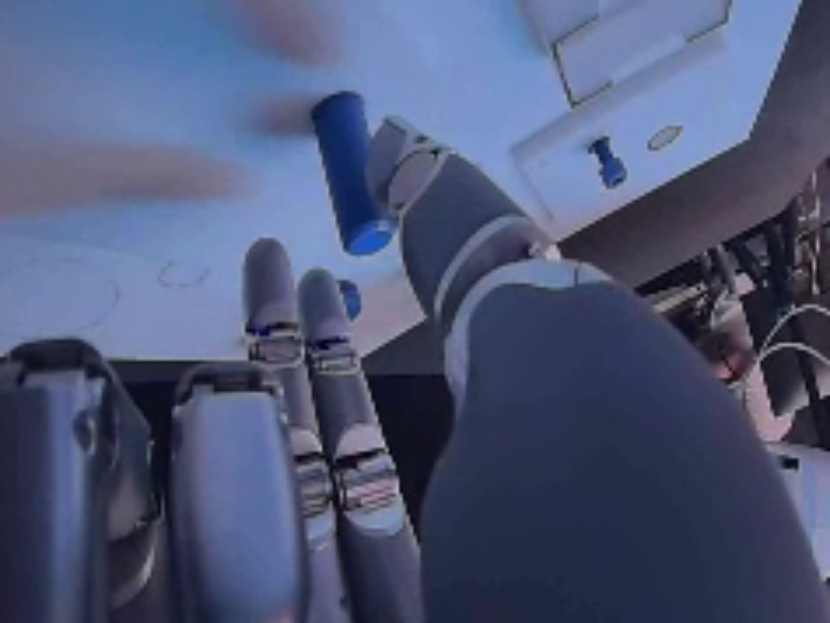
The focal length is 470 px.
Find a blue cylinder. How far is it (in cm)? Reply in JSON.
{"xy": [337, 117], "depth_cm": 13.3}
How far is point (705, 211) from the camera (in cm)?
46.9
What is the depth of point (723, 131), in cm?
27.6
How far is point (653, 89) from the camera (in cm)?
19.1
